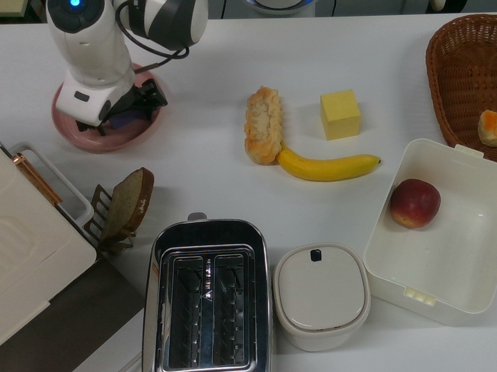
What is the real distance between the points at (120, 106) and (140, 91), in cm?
6.4
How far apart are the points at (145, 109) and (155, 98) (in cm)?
2.9
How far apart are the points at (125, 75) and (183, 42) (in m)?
0.106
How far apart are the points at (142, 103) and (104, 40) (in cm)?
24.9
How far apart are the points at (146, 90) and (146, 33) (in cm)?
17.0
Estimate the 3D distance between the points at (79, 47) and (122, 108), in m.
0.189
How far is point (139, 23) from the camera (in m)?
0.722
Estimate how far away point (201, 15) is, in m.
0.732
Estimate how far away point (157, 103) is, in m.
0.941
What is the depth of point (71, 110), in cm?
76.5
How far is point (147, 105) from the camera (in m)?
0.927
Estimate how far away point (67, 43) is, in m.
0.663
